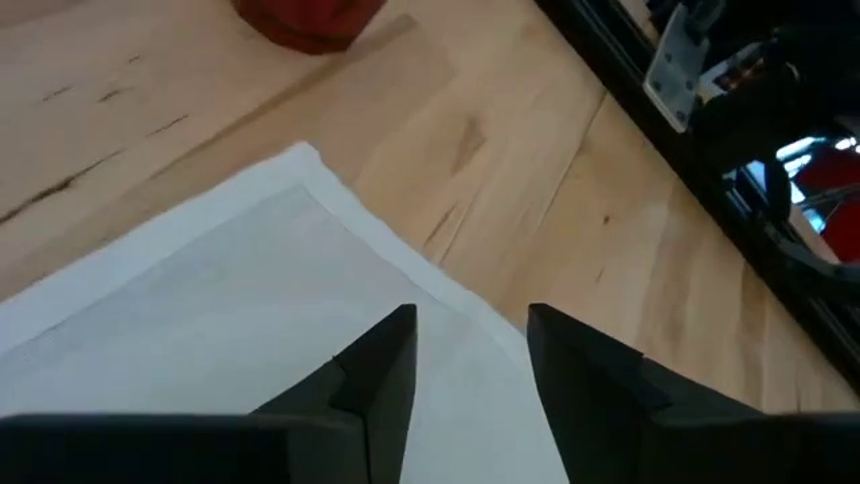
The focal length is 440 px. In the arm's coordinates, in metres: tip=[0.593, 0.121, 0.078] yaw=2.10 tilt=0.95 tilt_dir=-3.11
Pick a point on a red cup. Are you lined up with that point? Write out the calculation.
Red cup: pixel (312, 26)
Going straight down, the gripper lands at: (364, 363)
Offset right in the image ≈ -0.043 m
Offset up in the image ≈ 0.129 m
Image right, in the arm's axes = (cos(yaw), sin(yaw)) = (cos(2.10), sin(2.10)) = (-0.505, 0.863)
Image up, in the arm's axes = (-sin(yaw), cos(yaw)) = (-0.863, -0.505)
Move = offset right * image right + offset up * image up = -0.043 * (-0.505, 0.863) + 0.129 * (-0.863, -0.505) = (-0.090, -0.102) m
Target = tip + move = (0.593, 0.121) + (-0.090, -0.102) = (0.503, 0.019) m
Distance to move = sqrt((-0.090)^2 + (-0.102)^2) = 0.136 m
Lined up (within 0.02 m)? 0.136 >= 0.02, so no
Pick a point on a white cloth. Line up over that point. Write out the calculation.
White cloth: pixel (195, 316)
Going straight down, the gripper lands at: (364, 363)
Offset right in the image ≈ -0.057 m
Offset up in the image ≈ 0.008 m
Image right, in the arm's axes = (cos(yaw), sin(yaw)) = (cos(2.10), sin(2.10)) = (-0.505, 0.863)
Image up, in the arm's axes = (-sin(yaw), cos(yaw)) = (-0.863, -0.505)
Move = offset right * image right + offset up * image up = -0.057 * (-0.505, 0.863) + 0.008 * (-0.863, -0.505) = (0.022, -0.053) m
Target = tip + move = (0.593, 0.121) + (0.022, -0.053) = (0.615, 0.068) m
Distance to move = sqrt(0.022^2 + (-0.053)^2) = 0.057 m
Lined up already (within 0.02 m)? 0.057 >= 0.02, so no
